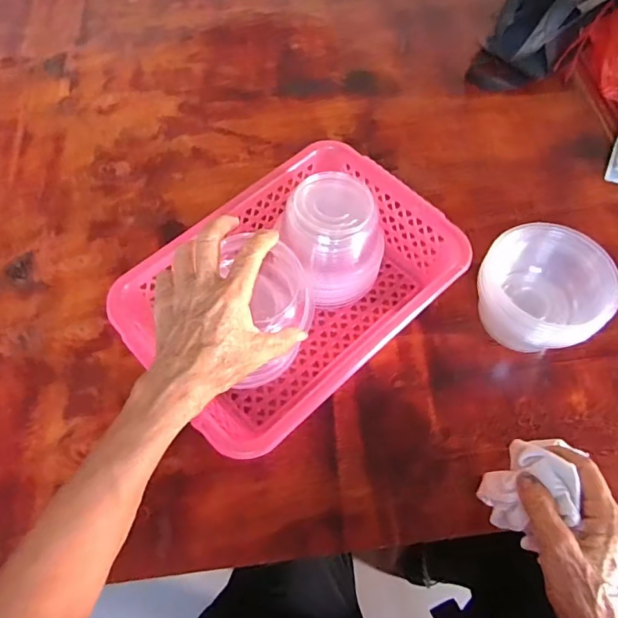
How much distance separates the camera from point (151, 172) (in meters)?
0.629

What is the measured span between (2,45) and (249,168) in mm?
456

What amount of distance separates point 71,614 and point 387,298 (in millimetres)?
384

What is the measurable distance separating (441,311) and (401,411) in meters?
0.117

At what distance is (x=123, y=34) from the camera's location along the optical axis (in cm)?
74.8

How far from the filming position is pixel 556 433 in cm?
47.1

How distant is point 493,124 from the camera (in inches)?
25.16

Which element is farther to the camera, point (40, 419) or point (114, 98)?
point (114, 98)

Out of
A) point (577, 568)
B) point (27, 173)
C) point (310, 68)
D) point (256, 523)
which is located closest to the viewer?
point (577, 568)

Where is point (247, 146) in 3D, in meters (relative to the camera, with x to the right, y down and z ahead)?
(-0.081, -0.214, 0.648)

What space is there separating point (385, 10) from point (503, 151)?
1.093 feet

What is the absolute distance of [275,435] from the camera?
0.414 meters

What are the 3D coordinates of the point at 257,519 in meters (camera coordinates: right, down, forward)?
(-0.046, 0.190, 0.445)

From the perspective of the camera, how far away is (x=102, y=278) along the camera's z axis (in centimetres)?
56.2

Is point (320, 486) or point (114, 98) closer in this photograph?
point (320, 486)

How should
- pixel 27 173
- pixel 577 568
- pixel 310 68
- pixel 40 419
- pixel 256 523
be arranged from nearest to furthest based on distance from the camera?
pixel 577 568 → pixel 256 523 → pixel 40 419 → pixel 27 173 → pixel 310 68

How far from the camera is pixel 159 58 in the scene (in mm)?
722

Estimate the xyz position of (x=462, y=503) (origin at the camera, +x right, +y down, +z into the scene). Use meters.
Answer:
(0.140, 0.177, 0.449)

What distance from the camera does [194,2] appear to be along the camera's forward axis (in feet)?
2.523

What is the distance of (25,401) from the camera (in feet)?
1.633

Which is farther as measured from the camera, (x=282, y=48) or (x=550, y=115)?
(x=282, y=48)

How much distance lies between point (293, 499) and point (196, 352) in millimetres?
188

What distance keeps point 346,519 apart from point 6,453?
332 millimetres
